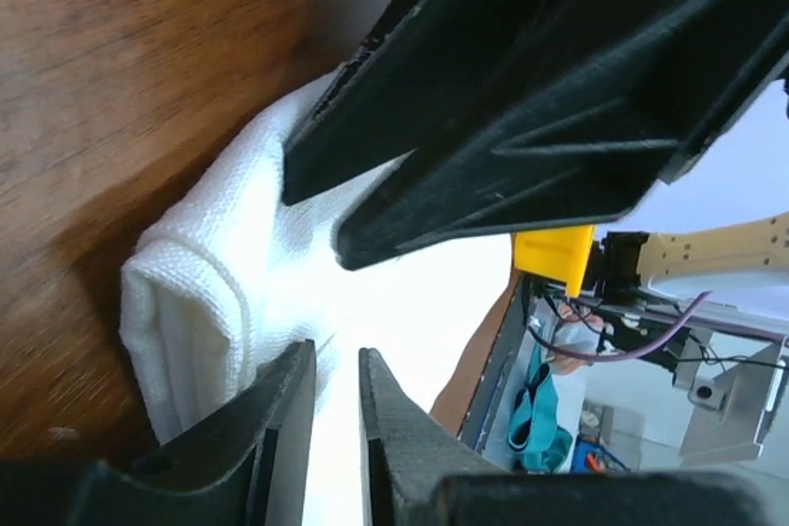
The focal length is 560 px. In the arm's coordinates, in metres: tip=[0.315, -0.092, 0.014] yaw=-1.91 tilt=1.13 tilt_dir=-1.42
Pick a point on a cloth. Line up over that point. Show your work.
Cloth: at (235, 275)
Where the gripper would land: (310, 350)
Gap right in the picture ≈ -0.041 m
Gap up in the picture ≈ 0.042 m
Picture right, in the arm's axes = (cos(yaw), sin(yaw)) = (cos(-1.91), sin(-1.91)) = (-0.333, -0.943)
Picture up, in the arm's axes = (-sin(yaw), cos(yaw)) = (0.943, -0.333)
Move = gap right × picture right + gap up × picture up = -0.041 × (-0.333, -0.943) + 0.042 × (0.943, -0.333) = (0.053, 0.025) m
New position = tip + move = (0.315, -0.092) + (0.053, 0.025) = (0.368, -0.067) m
Length of the move = √(0.053² + 0.025²) = 0.059 m
Lined up before moving (within 0.02 m)? 0.059 ≥ 0.02, so no
